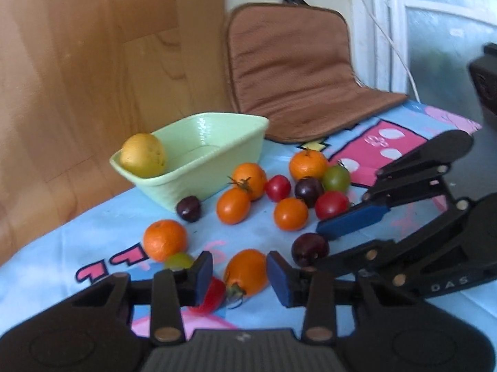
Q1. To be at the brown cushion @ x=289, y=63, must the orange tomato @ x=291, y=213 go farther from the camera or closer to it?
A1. Farther

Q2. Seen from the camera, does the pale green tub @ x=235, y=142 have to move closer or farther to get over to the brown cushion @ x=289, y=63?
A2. Farther

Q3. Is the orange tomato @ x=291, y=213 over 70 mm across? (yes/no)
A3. No

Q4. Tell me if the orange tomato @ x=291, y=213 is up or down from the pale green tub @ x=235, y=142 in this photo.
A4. Down

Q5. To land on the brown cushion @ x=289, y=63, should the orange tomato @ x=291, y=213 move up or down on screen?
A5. Up

